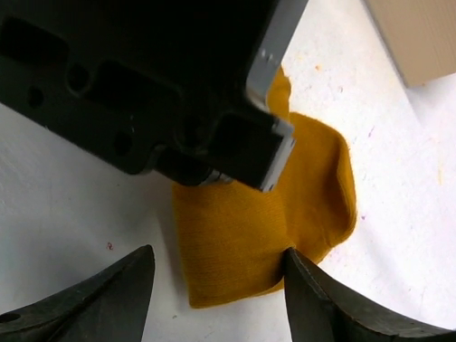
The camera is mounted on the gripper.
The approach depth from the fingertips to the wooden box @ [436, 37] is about 0.142 metres.
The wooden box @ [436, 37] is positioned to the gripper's right.
